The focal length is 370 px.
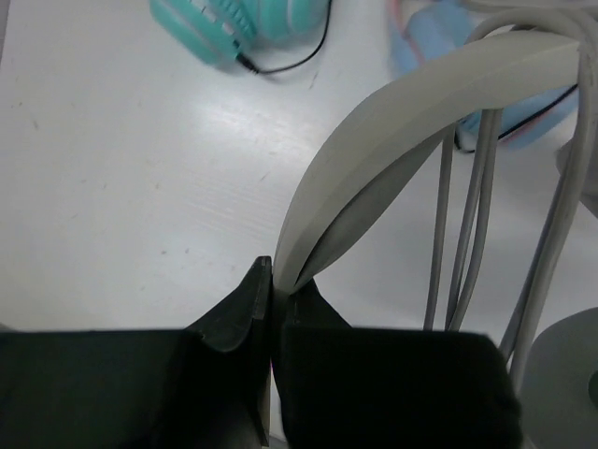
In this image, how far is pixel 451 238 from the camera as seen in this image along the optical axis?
0.348 metres

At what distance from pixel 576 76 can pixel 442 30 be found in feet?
0.656

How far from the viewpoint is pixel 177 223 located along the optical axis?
1.237 ft

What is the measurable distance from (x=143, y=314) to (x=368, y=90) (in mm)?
330

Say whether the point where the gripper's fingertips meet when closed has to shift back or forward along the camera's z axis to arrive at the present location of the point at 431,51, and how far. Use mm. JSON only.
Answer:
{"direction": "forward", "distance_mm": 104}

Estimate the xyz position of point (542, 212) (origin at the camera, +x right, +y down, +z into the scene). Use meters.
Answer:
(0.223, -0.014, 0.334)

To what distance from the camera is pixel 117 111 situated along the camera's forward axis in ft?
1.184

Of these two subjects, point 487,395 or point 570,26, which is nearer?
point 487,395

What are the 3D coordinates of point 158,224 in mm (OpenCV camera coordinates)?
(-146, -3, 380)

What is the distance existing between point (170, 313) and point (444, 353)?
40.5 centimetres

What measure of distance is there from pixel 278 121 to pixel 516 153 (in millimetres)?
217

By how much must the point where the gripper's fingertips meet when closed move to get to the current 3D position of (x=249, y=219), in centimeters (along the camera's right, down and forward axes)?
(-4.4, -2.5, 21.8)

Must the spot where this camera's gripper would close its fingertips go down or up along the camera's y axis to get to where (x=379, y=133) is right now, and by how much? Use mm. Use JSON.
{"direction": "up", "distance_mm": 39}

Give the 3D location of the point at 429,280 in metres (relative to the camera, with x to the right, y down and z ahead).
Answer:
(0.127, 0.051, 0.358)

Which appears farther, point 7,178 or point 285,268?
point 7,178

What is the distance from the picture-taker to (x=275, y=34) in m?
0.292

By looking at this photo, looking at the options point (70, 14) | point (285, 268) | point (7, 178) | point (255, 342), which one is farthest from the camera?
point (7, 178)

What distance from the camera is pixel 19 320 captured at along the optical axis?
16.67 inches

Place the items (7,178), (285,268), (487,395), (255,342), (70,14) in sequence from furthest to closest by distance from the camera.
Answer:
1. (7,178)
2. (70,14)
3. (285,268)
4. (255,342)
5. (487,395)

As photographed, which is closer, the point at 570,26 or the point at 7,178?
the point at 570,26

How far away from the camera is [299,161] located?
0.350 meters

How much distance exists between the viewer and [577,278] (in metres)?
0.341

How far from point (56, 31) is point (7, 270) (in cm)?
26.4

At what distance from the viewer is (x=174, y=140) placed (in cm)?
36.0

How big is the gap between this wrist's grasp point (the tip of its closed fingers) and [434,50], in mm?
200

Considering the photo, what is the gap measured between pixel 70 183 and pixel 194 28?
8.68 inches

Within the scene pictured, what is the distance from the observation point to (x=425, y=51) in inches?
10.03
